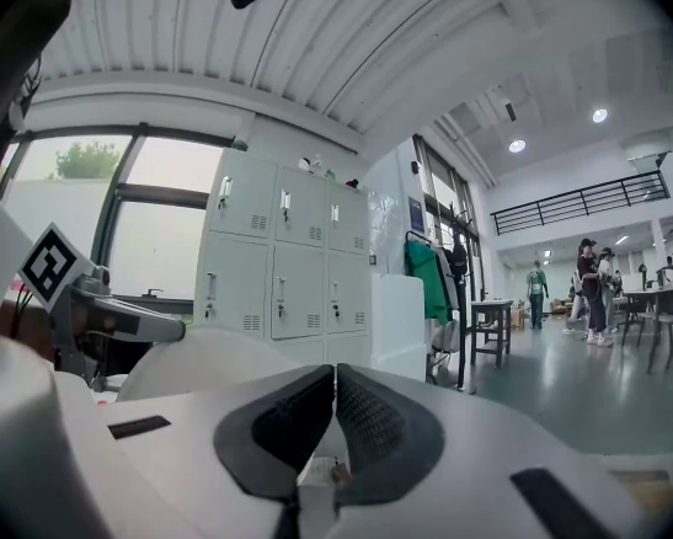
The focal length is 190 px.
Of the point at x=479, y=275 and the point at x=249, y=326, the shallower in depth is the point at x=249, y=326.
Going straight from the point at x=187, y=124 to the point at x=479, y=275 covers 616 cm.
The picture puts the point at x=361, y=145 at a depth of 180 cm.
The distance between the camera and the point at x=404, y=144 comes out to 253 cm.
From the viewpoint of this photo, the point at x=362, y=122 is 167 cm away.
